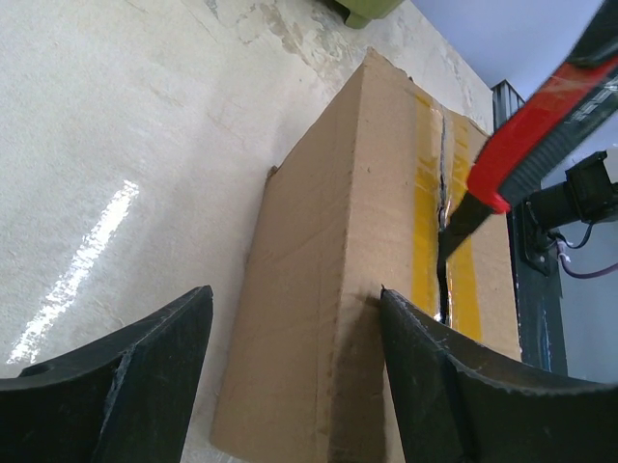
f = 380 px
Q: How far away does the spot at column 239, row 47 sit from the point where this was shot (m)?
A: 0.339 meters, roughly.
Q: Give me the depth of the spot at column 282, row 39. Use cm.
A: It's 37.9 centimeters away.
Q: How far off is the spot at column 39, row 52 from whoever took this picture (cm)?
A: It's 23.4 centimeters away.
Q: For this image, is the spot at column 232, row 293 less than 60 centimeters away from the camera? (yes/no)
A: Yes
